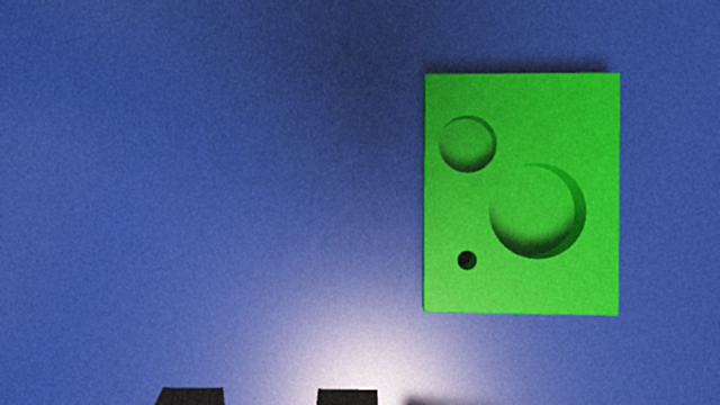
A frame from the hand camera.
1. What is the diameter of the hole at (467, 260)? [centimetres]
0.9
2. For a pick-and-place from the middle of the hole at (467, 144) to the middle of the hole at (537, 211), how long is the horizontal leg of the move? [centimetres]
4.5
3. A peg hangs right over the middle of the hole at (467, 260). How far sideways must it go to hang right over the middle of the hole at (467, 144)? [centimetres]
5.5
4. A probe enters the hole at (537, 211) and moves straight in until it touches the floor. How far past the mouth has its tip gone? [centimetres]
1.9
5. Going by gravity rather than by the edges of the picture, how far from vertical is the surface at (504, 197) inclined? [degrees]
90
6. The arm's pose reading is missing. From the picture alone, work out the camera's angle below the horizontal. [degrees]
86
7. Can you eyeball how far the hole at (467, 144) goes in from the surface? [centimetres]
1.3
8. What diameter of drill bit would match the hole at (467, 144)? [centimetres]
2.7
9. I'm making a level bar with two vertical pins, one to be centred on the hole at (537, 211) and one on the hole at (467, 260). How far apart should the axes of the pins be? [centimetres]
4.0
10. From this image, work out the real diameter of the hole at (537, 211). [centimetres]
4.5
